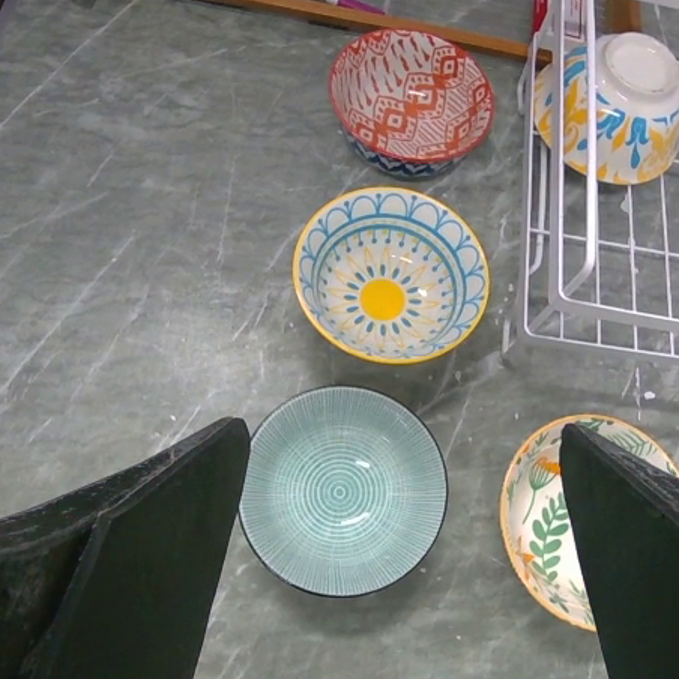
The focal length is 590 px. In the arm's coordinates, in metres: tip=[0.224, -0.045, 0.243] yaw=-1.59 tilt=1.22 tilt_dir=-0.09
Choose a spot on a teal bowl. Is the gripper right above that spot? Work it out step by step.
Teal bowl: pixel (343, 488)
Where the gripper would land: (344, 513)
Error right in the picture: about -0.001 m
Error up in the picture: about 0.015 m
Picture right, in the arm's axes = (cos(yaw), sin(yaw)) = (cos(-1.59), sin(-1.59)) = (-0.019, -1.000)
Picture up, in the arm's axes = (-sin(yaw), cos(yaw)) = (1.000, -0.019)
Move = error right * picture right + error up * picture up = -0.001 * (-0.019, -1.000) + 0.015 * (1.000, -0.019) = (0.015, 0.001) m
New position = tip + move = (0.224, -0.045) + (0.015, 0.001) = (0.239, -0.044) m
Length of the move = sqrt(0.015^2 + 0.001^2) = 0.015 m
Lined up (within 0.02 m)? 0.015 < 0.02, so yes
